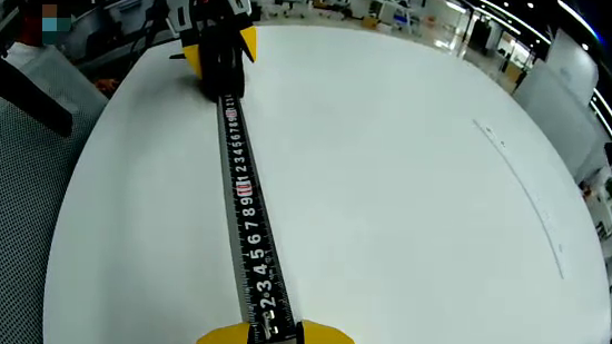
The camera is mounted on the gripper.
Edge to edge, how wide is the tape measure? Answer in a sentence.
The breadth of the tape measure is about 1 in.

